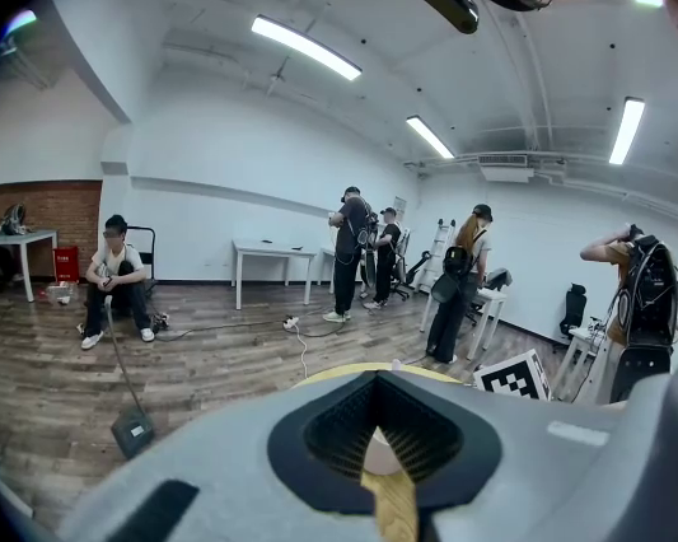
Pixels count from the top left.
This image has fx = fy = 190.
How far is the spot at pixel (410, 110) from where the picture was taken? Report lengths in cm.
241.9 cm.
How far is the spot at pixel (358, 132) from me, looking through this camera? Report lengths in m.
3.235 m.
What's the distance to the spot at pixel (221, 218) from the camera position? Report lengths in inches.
103.2 in.
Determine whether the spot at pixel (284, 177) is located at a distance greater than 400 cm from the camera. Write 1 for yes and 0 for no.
0
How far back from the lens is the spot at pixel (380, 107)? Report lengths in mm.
2518 mm.
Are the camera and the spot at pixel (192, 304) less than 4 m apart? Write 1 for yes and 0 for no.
1
